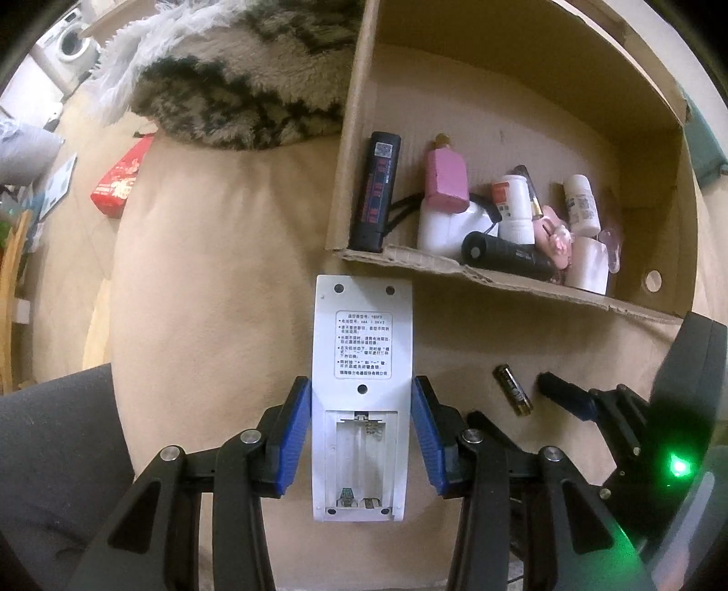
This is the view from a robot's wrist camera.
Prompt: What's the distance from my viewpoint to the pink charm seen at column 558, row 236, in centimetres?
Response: The depth is 16.3 centimetres.

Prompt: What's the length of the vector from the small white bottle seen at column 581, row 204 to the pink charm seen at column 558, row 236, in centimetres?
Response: I get 3.6 centimetres.

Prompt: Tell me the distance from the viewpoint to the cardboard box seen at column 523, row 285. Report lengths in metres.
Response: 0.085 metres or so.

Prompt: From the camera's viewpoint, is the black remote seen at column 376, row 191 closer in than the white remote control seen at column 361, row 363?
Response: No

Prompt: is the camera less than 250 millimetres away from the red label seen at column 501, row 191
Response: Yes

